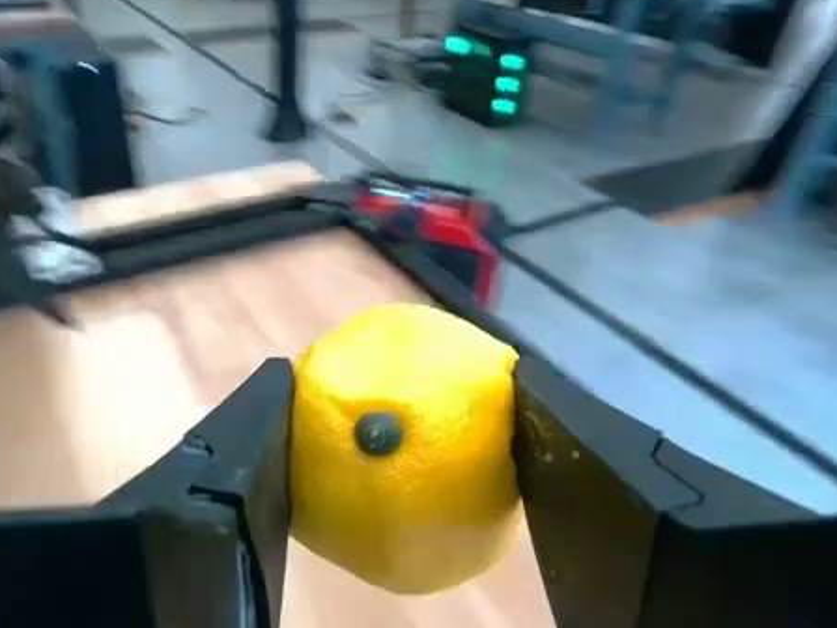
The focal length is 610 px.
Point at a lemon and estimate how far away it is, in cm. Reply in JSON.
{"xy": [404, 490], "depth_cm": 9.0}
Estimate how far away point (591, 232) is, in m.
2.511
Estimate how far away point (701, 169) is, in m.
3.061
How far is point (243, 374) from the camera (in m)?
0.501
